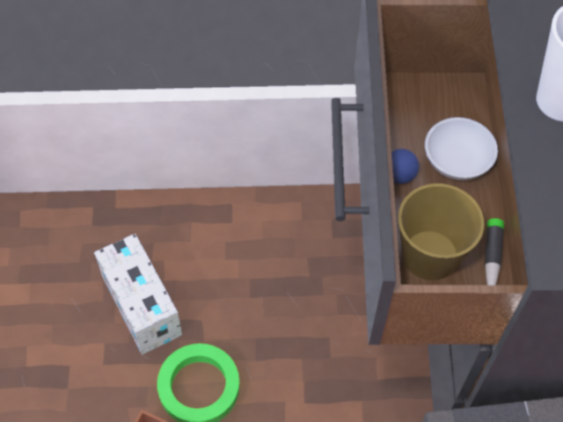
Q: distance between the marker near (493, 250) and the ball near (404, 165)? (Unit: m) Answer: roughly 0.13 m
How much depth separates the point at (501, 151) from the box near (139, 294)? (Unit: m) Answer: roughly 0.22 m
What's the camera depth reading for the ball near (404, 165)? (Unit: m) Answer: roughly 1.07 m
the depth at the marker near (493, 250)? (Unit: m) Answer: roughly 1.04 m
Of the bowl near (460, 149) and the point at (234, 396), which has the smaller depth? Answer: the bowl near (460, 149)
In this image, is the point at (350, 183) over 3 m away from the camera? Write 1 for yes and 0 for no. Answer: 0
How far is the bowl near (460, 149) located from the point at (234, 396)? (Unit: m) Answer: roughly 0.46 m
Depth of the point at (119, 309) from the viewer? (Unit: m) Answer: roughly 1.38 m
